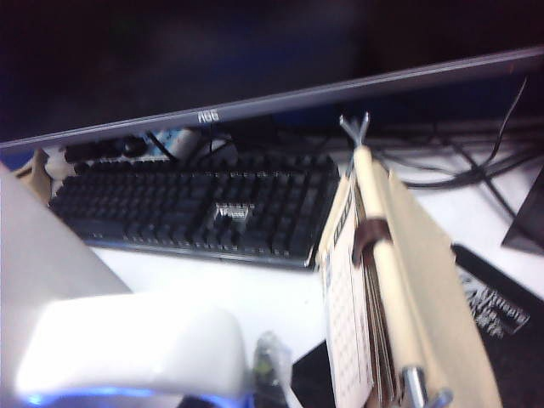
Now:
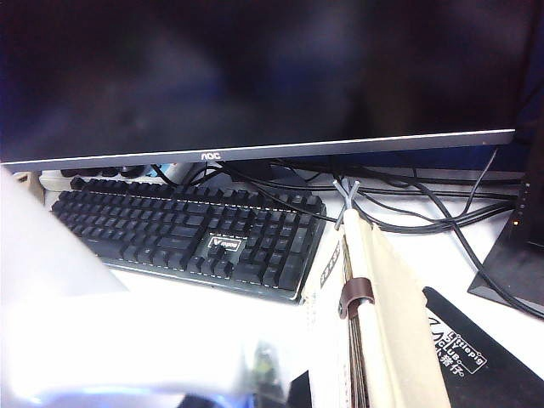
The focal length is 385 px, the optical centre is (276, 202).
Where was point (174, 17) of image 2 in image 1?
out of view
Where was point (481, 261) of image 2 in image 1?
[515, 211]
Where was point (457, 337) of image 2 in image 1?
[493, 294]
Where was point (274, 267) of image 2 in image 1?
[283, 231]
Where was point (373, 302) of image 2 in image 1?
[391, 242]
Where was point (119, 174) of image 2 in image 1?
[122, 155]
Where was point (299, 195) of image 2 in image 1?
[308, 156]
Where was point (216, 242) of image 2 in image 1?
[222, 213]
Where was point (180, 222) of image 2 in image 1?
[184, 195]
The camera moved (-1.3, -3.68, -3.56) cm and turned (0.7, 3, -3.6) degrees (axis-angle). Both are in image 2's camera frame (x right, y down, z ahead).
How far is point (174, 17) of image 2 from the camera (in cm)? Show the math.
In image 1: out of view, so can't triangulate
Depth by eye ≈ 33.6 cm
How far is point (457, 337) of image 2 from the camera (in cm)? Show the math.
In image 1: (493, 294)
Lens distortion: small
Corrected for the turn = (493, 294) rotated by (-0.7, -3, 3.6) degrees = (462, 309)
Parallax in y = 309 - 337 = -28 px
Pixels from centre = 309 - 202 = 107 px
Depth = (focal length × move down - pixels from centre × move ahead) / parallax = (385 × (-3.68) - 107 × (-3.56)) / (-28) = (-1416.8 - (-380.92)) / (-28) = -1035.88 / (-28) = 37.0 cm
